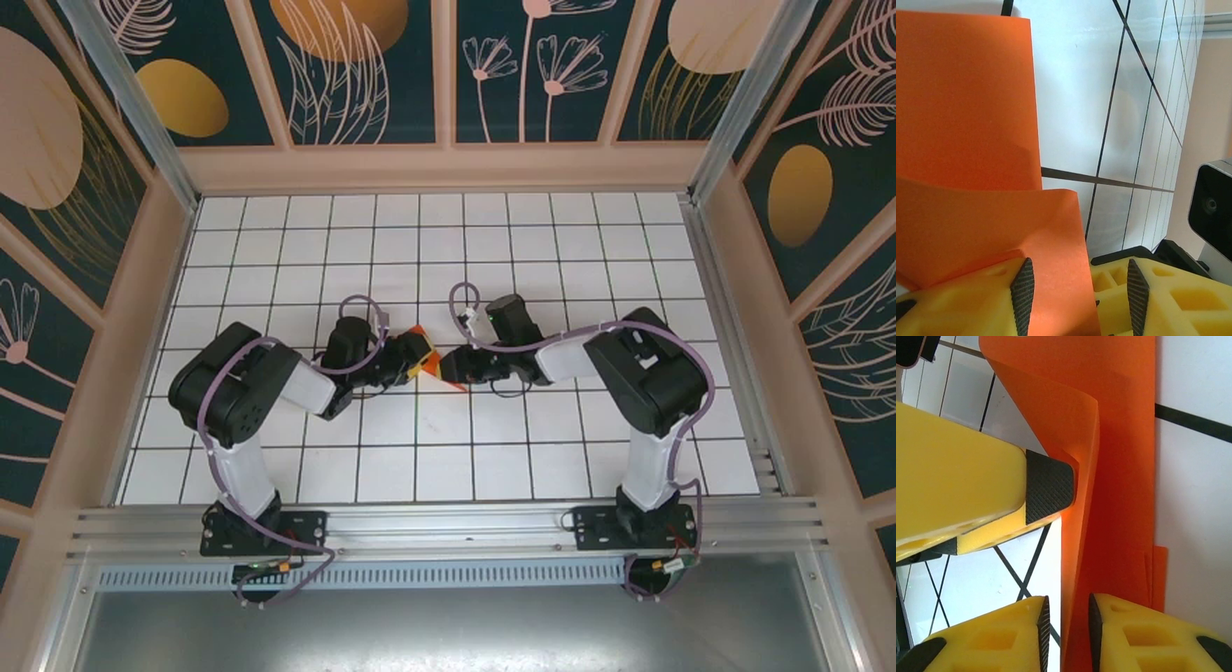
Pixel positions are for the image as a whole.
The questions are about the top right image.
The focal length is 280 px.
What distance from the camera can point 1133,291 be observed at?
9.0 cm

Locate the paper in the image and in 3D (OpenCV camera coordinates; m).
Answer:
(945, 140), at (-0.030, -0.007, 0.072)

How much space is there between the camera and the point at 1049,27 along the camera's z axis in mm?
103

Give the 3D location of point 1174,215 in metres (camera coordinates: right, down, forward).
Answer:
(0.266, 0.114, 0.654)

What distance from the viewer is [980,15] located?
7.5 cm

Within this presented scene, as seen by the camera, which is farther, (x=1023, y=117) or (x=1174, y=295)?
(x=1023, y=117)

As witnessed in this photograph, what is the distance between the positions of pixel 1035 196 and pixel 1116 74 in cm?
11.5

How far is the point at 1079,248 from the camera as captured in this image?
0.105 meters

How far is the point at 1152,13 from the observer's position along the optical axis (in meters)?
0.222

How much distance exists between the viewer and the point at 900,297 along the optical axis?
0.222ft

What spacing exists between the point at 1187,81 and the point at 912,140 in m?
0.542

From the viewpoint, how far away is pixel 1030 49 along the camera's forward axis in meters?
0.091

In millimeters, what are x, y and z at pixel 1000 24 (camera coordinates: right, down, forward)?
(-18, -41, 79)

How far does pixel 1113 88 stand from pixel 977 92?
0.113m

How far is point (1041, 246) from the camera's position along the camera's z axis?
0.313ft

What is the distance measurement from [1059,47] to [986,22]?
4.2cm

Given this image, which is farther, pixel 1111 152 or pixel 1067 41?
pixel 1111 152

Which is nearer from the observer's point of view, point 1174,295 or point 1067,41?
point 1174,295
